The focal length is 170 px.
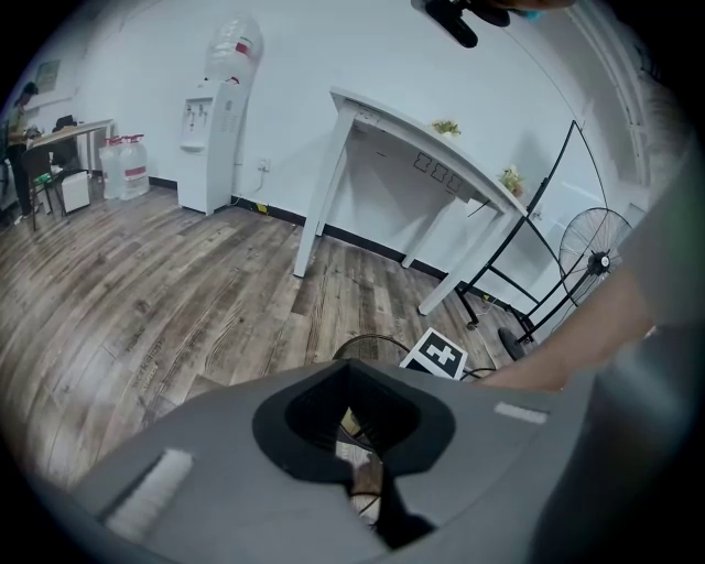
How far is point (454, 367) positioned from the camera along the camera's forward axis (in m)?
0.160

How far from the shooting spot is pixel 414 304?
3.310 feet

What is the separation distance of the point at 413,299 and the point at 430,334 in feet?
3.004

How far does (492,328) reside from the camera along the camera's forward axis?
47.22 inches

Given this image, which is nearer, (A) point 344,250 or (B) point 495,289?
(A) point 344,250

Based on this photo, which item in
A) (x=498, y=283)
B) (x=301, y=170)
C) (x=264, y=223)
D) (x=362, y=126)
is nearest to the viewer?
(x=362, y=126)

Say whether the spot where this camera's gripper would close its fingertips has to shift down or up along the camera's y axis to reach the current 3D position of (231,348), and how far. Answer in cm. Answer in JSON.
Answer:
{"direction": "down", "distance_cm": 17.1}

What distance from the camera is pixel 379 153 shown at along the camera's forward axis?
0.906m

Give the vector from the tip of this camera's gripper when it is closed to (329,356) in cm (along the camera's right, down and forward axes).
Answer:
(-7.6, 22.5, 44.7)

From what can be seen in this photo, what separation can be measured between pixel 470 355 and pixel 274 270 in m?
1.224

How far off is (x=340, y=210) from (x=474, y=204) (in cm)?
104.0

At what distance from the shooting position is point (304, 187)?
3.489 ft

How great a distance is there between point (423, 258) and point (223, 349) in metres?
1.468

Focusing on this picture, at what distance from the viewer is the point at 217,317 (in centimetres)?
49.2

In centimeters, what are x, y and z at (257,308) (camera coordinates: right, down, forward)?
(-35.3, 11.8, 58.7)

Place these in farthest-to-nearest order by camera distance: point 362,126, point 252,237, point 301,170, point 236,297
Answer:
1. point 301,170
2. point 252,237
3. point 236,297
4. point 362,126

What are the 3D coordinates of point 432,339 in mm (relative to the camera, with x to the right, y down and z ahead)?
(106, 79, 192)

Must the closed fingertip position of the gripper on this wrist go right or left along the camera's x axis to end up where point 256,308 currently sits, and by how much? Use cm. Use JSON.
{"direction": "left", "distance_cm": 36.5}

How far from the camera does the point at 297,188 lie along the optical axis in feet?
3.503

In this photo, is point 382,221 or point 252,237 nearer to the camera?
point 252,237

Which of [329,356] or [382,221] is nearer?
[329,356]

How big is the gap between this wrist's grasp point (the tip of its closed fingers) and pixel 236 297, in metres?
0.657

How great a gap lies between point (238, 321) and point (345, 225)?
38.10 inches

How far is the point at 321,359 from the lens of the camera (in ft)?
1.756

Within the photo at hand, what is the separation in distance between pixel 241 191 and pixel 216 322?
1.076 meters

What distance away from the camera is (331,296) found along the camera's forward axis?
0.788m

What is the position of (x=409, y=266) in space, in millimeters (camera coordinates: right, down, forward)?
(527, -108, 1406)
